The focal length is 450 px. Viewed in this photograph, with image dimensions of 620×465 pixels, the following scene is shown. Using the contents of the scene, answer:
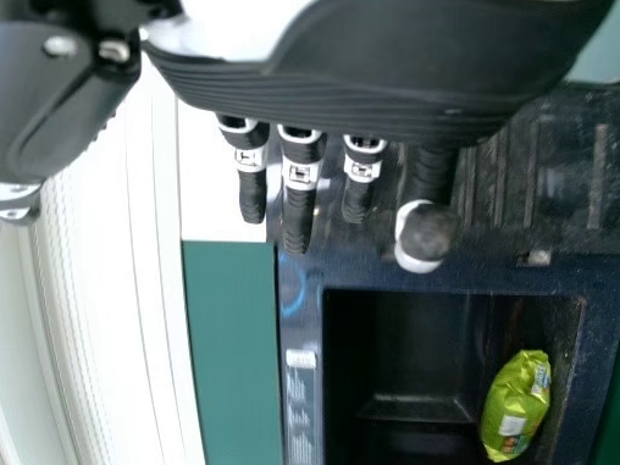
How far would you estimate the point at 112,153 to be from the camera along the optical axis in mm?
759

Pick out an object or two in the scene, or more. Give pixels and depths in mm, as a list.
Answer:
- packet [516, 405]: 318 mm

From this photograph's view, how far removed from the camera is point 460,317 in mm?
589

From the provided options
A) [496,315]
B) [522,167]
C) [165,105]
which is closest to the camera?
[522,167]

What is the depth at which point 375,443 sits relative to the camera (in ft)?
1.86

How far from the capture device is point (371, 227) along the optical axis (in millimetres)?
270

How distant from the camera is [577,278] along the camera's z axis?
27.2cm

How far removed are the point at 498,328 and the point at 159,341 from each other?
589mm

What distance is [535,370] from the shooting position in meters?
0.32

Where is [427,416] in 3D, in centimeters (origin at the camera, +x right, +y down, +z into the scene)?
(16.7, 26.6, 61.0)

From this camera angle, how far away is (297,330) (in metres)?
0.32

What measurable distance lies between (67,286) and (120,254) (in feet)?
0.48

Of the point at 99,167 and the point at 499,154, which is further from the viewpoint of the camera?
the point at 99,167

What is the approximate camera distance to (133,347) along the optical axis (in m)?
0.81

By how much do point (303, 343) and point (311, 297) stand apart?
0.04 m

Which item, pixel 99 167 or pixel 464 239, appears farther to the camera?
pixel 99 167

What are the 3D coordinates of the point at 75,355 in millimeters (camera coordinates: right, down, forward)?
(-478, 245, 840)

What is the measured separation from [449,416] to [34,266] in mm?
806
